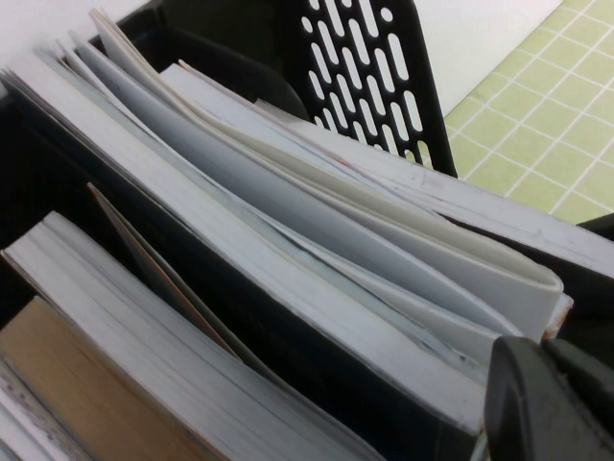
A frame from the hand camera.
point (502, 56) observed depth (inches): 28.2
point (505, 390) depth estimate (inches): 4.1
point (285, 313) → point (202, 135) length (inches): 2.8
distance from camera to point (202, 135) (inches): 7.1
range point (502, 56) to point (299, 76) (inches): 16.8
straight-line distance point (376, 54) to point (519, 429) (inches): 11.3
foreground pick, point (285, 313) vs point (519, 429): point (519, 429)
